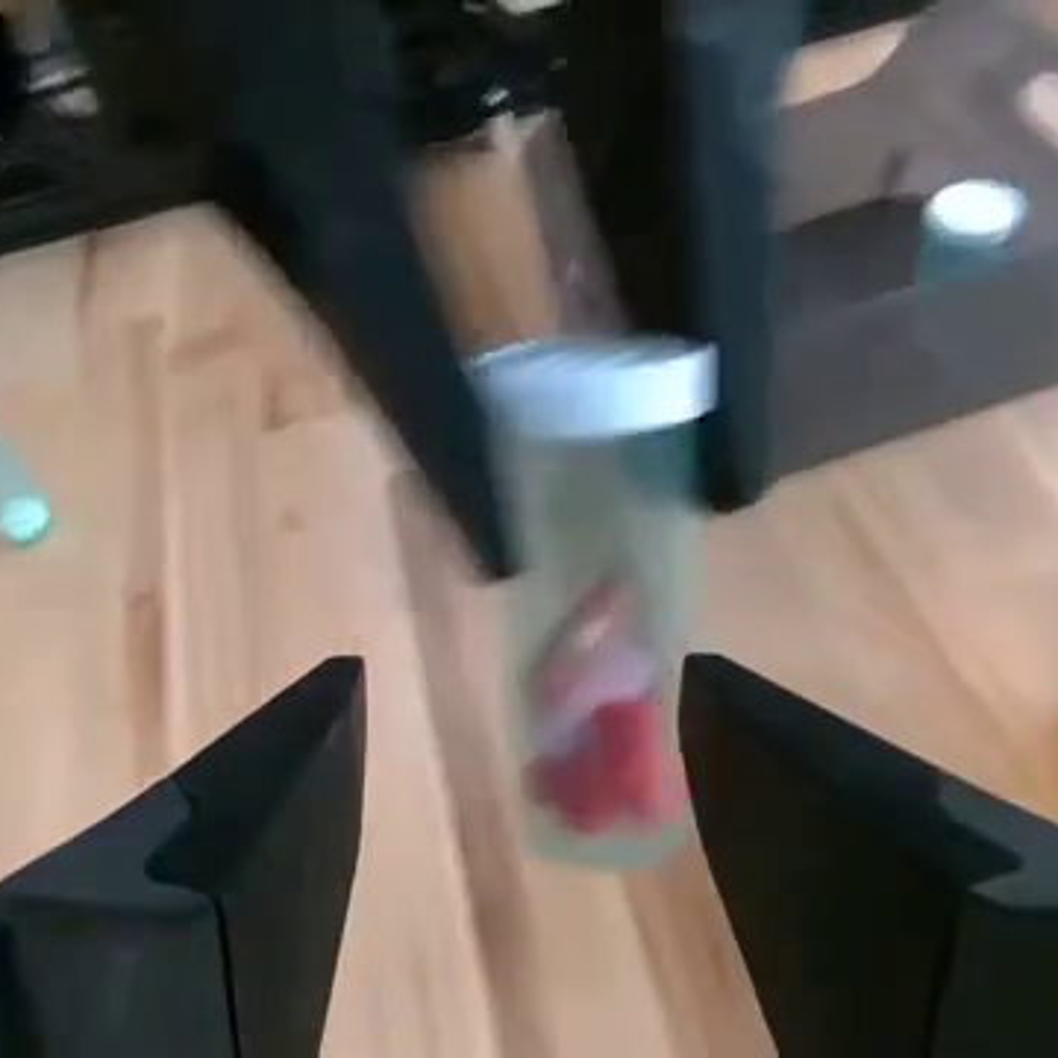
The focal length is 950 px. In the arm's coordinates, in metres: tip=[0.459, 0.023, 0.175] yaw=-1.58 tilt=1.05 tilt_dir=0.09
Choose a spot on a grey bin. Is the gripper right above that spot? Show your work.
Grey bin: pixel (906, 348)
Where the gripper would land: (546, 716)
Offset right in the picture ≈ 0.111 m
Offset up in the picture ≈ 0.172 m
Picture right, in the arm's axes = (cos(yaw), sin(yaw)) = (cos(-1.58), sin(-1.58)) = (-0.009, -1.000)
Picture up, in the arm's axes = (-sin(yaw), cos(yaw)) = (1.000, -0.009)
Move = offset right * picture right + offset up * picture up = 0.111 * (-0.009, -1.000) + 0.172 * (1.000, -0.009) = (0.171, -0.113) m
New position = tip + move = (0.459, 0.023) + (0.171, -0.113) = (0.630, -0.090) m
Length of the move = sqrt(0.171^2 + (-0.113)^2) = 0.205 m
Lined up (within 0.02 m)? 0.205 >= 0.02, so no
